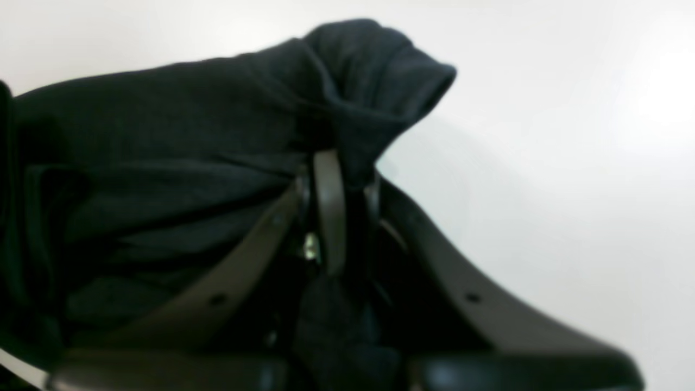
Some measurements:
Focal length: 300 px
Comparing the spot at pixel x=38, y=67 and the spot at pixel x=620, y=296, the more distant object is the spot at pixel x=38, y=67.
The spot at pixel x=497, y=169 appears at a camera distance of 13 centimeters.
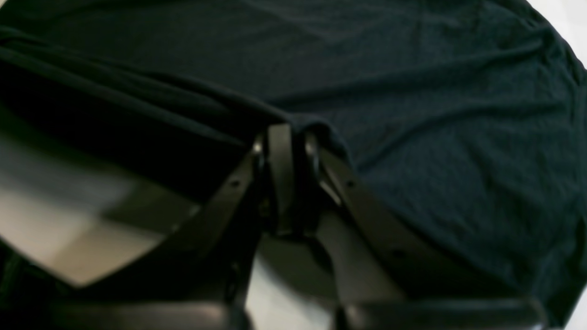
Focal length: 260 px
Comparing the spot at pixel x=557, y=29 and the spot at pixel x=281, y=275, the more distant object is the spot at pixel x=557, y=29.
The spot at pixel x=213, y=212 appears at a camera distance of 7 centimeters.
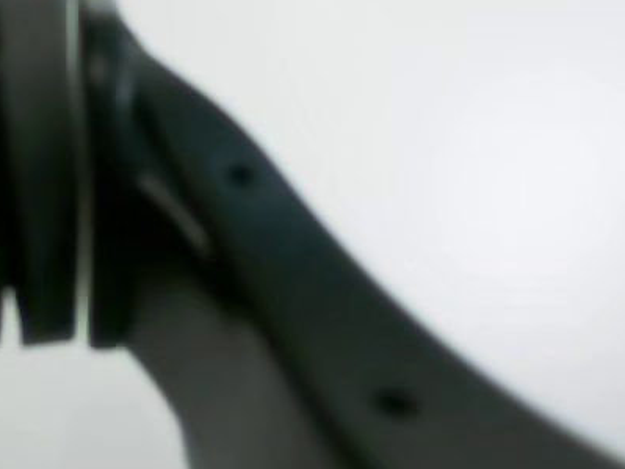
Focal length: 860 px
The spot at pixel x=356, y=187 appears at a camera distance of 19 centimeters.
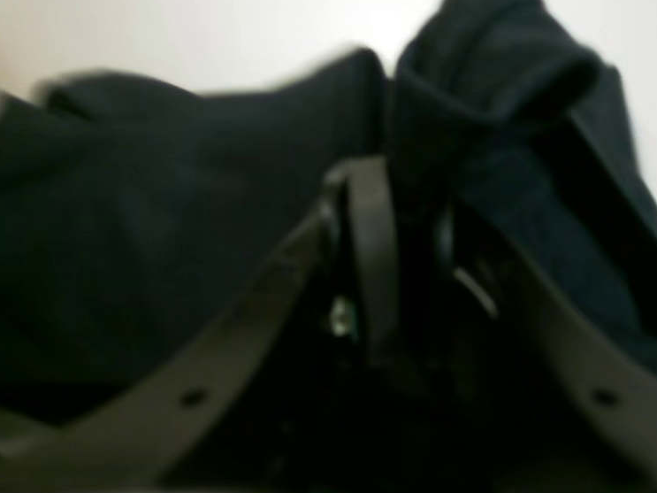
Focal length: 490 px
The spot at pixel x=155, y=184 appears at a camera distance of 20 centimeters.
